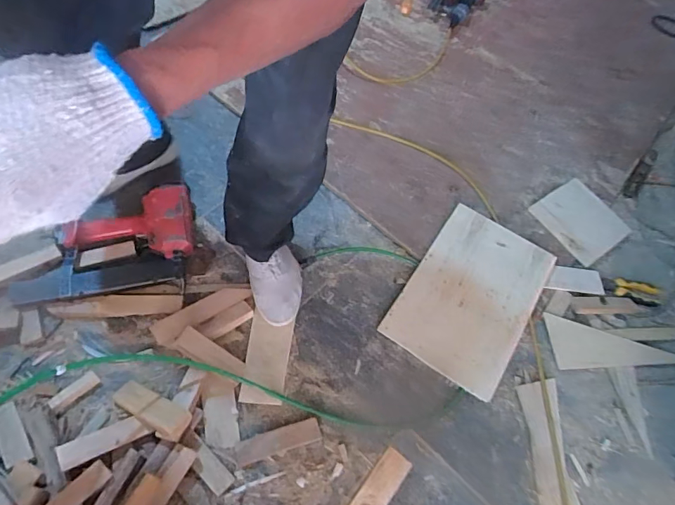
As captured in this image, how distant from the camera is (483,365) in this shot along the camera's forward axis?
848mm

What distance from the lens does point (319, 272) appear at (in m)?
0.925

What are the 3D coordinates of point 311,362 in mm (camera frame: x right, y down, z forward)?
(-49, 210, 835)

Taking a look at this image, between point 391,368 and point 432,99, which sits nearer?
point 391,368

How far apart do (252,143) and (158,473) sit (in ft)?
1.689

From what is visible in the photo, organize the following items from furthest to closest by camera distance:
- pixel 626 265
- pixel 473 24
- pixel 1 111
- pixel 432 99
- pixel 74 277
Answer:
pixel 473 24, pixel 432 99, pixel 626 265, pixel 74 277, pixel 1 111

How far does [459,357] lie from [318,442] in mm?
316

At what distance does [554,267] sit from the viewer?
0.947m

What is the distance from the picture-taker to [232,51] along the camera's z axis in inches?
11.80

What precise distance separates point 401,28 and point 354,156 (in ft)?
1.736

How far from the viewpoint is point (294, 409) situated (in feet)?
2.582

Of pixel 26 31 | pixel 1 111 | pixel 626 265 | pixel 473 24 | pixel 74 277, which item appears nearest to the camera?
pixel 1 111

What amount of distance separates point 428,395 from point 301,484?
0.283 m

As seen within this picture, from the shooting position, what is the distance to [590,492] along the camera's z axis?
0.773 m

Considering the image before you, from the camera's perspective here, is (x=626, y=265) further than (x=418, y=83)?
No

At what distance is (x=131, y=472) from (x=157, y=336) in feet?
0.710

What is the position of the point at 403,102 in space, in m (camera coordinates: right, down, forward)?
(0.180, -0.410, 1.198)

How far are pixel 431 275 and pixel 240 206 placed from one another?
0.443 m

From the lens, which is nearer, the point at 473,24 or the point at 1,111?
the point at 1,111

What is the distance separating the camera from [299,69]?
44.7 cm

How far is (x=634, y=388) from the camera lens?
84.6cm

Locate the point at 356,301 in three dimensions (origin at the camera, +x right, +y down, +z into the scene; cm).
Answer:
(4.0, 10.2, 90.9)

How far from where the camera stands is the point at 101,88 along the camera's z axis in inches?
9.62
